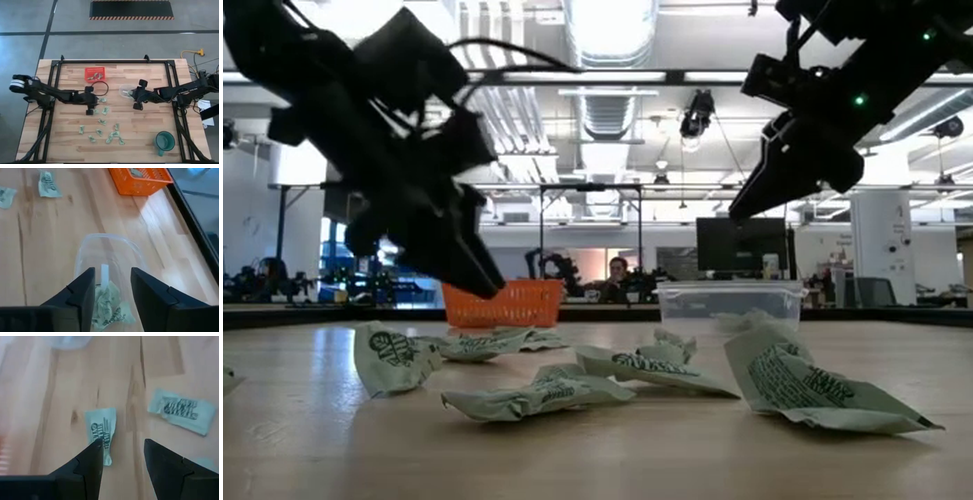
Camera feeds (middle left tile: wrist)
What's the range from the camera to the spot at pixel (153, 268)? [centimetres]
I'd say 27.8 centimetres.
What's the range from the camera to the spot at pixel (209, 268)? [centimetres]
I'd say 34.1 centimetres.
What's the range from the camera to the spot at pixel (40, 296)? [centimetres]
I'd say 18.4 centimetres.
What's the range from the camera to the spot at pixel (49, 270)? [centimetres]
I'd say 20.1 centimetres.
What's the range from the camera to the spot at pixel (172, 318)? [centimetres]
I'd say 6.2 centimetres.
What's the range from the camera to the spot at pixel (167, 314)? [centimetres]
I'd say 6.5 centimetres.
